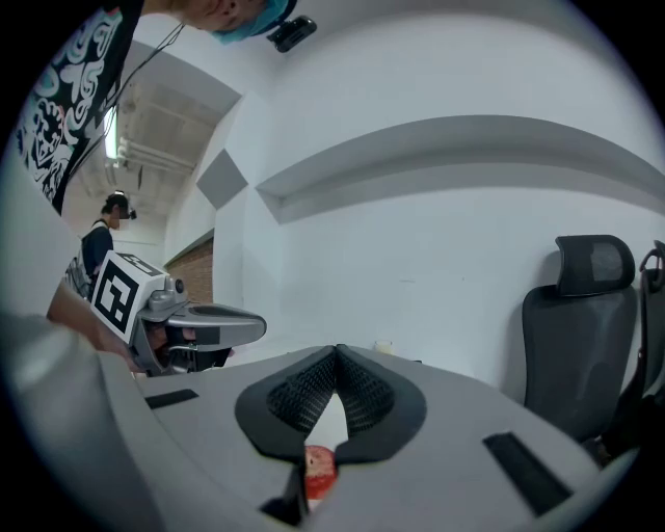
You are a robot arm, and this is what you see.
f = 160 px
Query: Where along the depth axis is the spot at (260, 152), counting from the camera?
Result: The depth of the spot at (260, 152) is 25.6 inches.
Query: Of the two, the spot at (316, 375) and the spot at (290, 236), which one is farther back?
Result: Checking the spot at (316, 375) against the spot at (290, 236), the farther from the camera turns out to be the spot at (290, 236).
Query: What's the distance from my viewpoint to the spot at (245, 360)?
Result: From the lens, the spot at (245, 360) is about 19.4 inches away.
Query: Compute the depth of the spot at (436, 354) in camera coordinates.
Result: The depth of the spot at (436, 354) is 16.8 inches.
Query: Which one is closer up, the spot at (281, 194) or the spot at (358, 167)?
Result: Between the spot at (358, 167) and the spot at (281, 194), the nearer to the camera turns out to be the spot at (358, 167).
